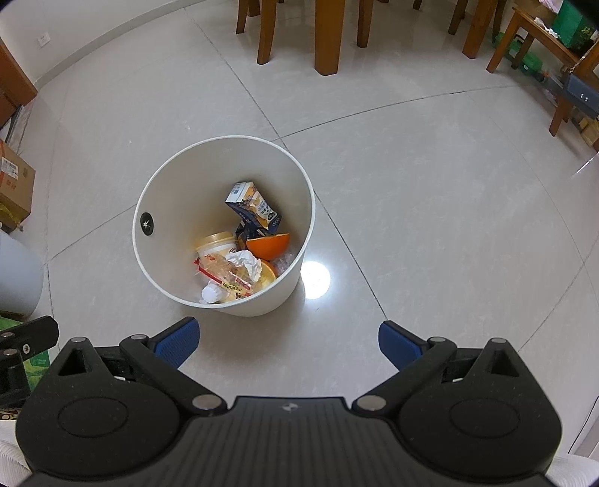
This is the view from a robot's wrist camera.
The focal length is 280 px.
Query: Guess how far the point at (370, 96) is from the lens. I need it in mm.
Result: Roughly 715 millimetres from the viewpoint.
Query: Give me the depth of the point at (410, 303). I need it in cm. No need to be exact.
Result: The camera is 55 centimetres from the point at (410, 303).
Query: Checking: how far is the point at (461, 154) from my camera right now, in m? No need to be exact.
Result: It's 0.64 metres away.
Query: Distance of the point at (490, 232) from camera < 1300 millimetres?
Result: yes
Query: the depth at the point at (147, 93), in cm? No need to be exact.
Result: Roughly 78 centimetres.
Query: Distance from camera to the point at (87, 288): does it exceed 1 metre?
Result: no
